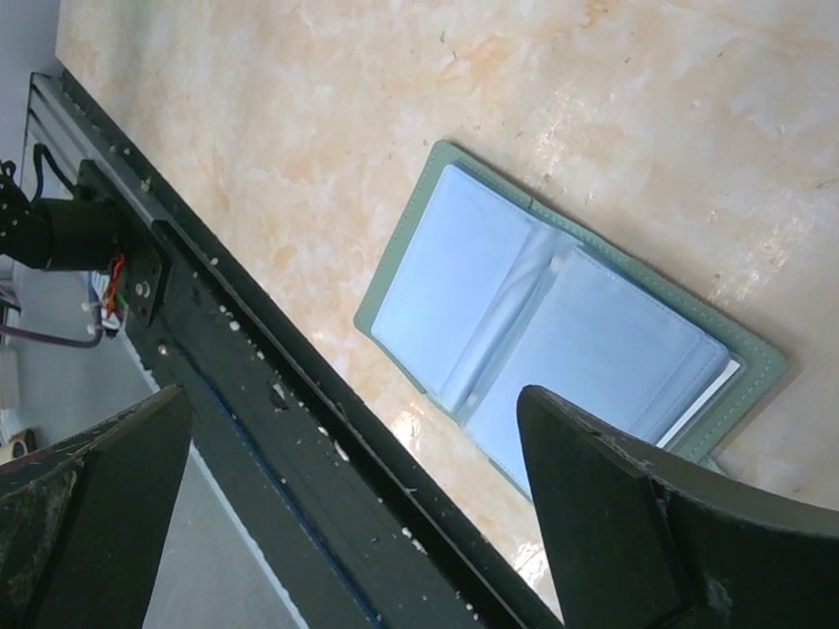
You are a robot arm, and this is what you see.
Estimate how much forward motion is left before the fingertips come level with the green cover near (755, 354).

0.023 m

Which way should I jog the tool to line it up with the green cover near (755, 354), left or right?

Right

